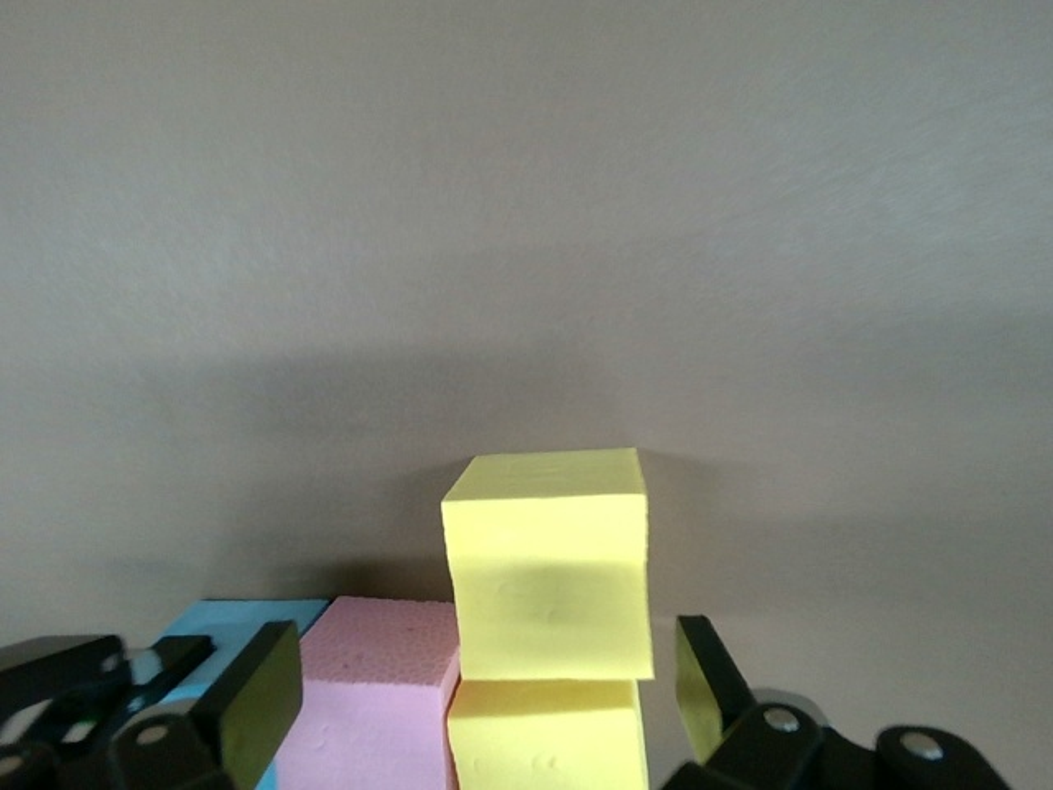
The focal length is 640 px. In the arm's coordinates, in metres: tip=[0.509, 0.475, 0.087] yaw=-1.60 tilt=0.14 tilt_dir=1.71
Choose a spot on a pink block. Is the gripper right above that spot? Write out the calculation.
Pink block: at (382, 667)
Spot straight below the gripper: (506, 583)
Offset right in the image ≈ -0.045 m
Offset up in the image ≈ -0.037 m
Image right, in the arm's axes = (cos(yaw), sin(yaw)) = (cos(-1.60), sin(-1.60)) = (-0.029, -1.000)
Image up, in the arm's axes = (-sin(yaw), cos(yaw)) = (1.000, -0.029)
Move = offset right × image right + offset up × image up = -0.045 × (-0.029, -1.000) + (-0.037) × (1.000, -0.029) = (-0.036, 0.046) m
Target = tip + move = (0.509, 0.475) + (-0.036, 0.046) = (0.473, 0.521) m
Distance to move = √((-0.036)² + 0.046²) = 0.058 m
Lined up (within 0.02 m)? 0.058 ≥ 0.02, so no
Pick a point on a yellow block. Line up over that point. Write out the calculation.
Yellow block: at (547, 527)
Spot straight below the gripper: (506, 583)
Offset right in the image ≈ 0.012 m
Offset up in the image ≈ 0.017 m
Image right, in the arm's axes = (cos(yaw), sin(yaw)) = (cos(-1.60), sin(-1.60)) = (-0.029, -1.000)
Image up, in the arm's axes = (-sin(yaw), cos(yaw)) = (1.000, -0.029)
Move = offset right × image right + offset up × image up = 0.012 × (-0.029, -1.000) + 0.017 × (1.000, -0.029) = (0.017, -0.012) m
Target = tip + move = (0.509, 0.475) + (0.017, -0.012) = (0.526, 0.463) m
Distance to move = √(0.017² + (-0.012)²) = 0.021 m
Lined up before the move (within 0.02 m)? 0.021 ≥ 0.02, so no
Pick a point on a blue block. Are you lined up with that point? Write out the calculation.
Blue block: at (232, 624)
Spot straight below the gripper: (506, 583)
Offset right in the image ≈ -0.115 m
Offset up in the image ≈ -0.039 m
Image right, in the arm's axes = (cos(yaw), sin(yaw)) = (cos(-1.60), sin(-1.60)) = (-0.029, -1.000)
Image up, in the arm's axes = (-sin(yaw), cos(yaw)) = (1.000, -0.029)
Move = offset right × image right + offset up × image up = -0.115 × (-0.029, -1.000) + (-0.039) × (1.000, -0.029) = (-0.036, 0.116) m
Target = tip + move = (0.509, 0.475) + (-0.036, 0.116) = (0.473, 0.591) m
Distance to move = √((-0.036)² + 0.116²) = 0.121 m
Lined up (within 0.02 m)? 0.121 ≥ 0.02, so no
